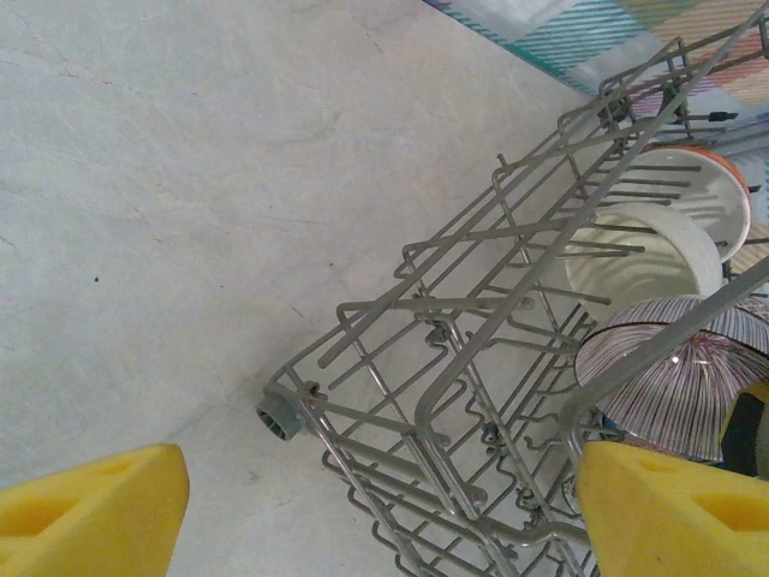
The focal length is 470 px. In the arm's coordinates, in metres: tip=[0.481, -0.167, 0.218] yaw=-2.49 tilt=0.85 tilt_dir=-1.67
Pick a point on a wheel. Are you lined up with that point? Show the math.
Wheel: pixel (282, 418)
Going straight down, the gripper lands at: (152, 395)
Error right in the picture ≈ 0.059 m
Error up in the picture ≈ -0.013 m
Picture right, in the arm's axes = (cos(yaw), sin(yaw)) = (cos(-2.49), sin(-2.49)) = (-0.795, -0.606)
Picture up, in the arm's axes = (-sin(yaw), cos(yaw)) = (0.606, -0.795)
Move = error right · picture right + error up · picture up = 0.059 · (-0.795, -0.606) + (-0.013) · (0.606, -0.795) = (-0.055, -0.025) m
Goal = tip + move = (0.481, -0.167) + (-0.055, -0.025) = (0.426, -0.192) m
Distance to move = √((-0.055)² + (-0.025)²) = 0.060 m
Lined up (within 0.02 m)? 0.060 ≥ 0.02, so no
